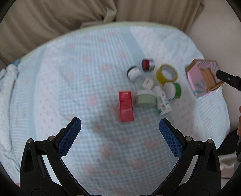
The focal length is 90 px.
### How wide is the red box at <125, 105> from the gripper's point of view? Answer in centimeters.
Probably around 4 centimeters.

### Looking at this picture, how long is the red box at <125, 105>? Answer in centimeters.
It's about 10 centimeters long.

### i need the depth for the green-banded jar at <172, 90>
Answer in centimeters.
30 centimeters from the camera.

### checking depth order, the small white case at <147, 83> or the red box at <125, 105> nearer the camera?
The red box is nearer the lens.

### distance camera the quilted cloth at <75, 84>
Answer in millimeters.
Close to 337 millimeters.

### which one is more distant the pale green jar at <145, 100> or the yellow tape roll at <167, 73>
The yellow tape roll sits farther back.

